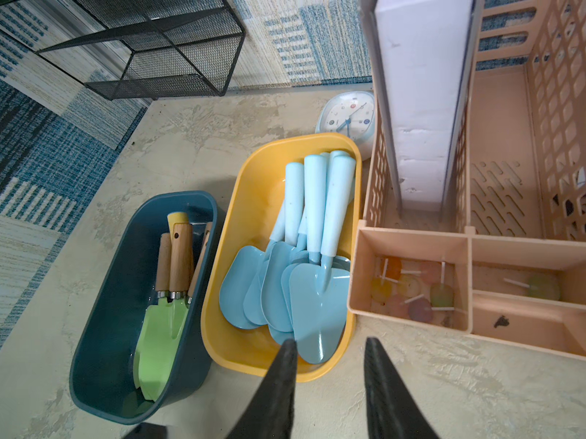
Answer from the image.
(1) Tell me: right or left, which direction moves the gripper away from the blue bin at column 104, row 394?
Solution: right
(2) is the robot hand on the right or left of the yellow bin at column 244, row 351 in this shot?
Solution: right
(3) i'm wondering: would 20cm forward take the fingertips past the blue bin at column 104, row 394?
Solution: yes
